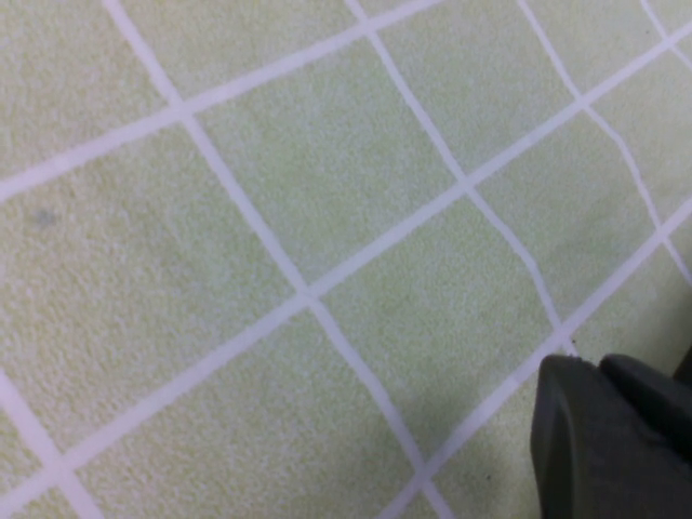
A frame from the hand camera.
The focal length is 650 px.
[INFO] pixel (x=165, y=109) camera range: 4.6 in
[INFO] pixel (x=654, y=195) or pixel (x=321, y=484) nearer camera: Pixel (x=321, y=484)
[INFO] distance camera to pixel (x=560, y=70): 6.4 in
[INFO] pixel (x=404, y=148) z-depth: 5.4 in
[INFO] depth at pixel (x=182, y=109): 4.6 in
